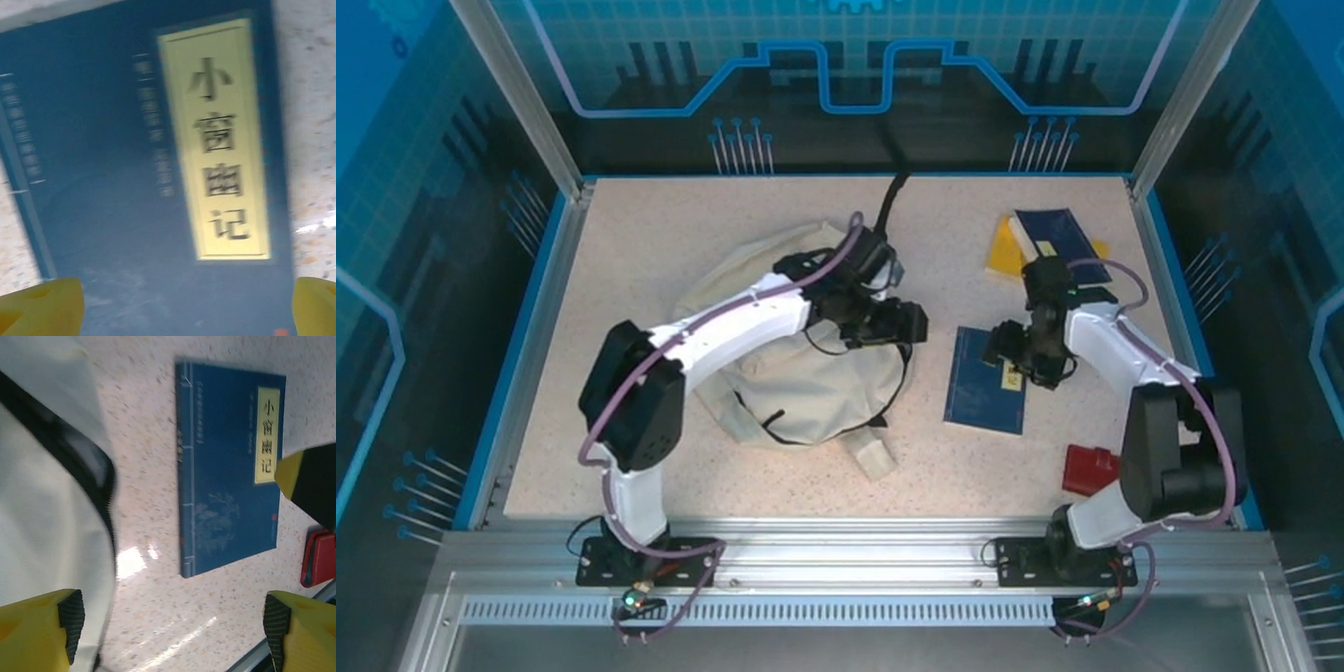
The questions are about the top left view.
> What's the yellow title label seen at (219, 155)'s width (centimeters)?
Close to 3.2 cm.
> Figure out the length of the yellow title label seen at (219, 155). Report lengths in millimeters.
91 mm, roughly.
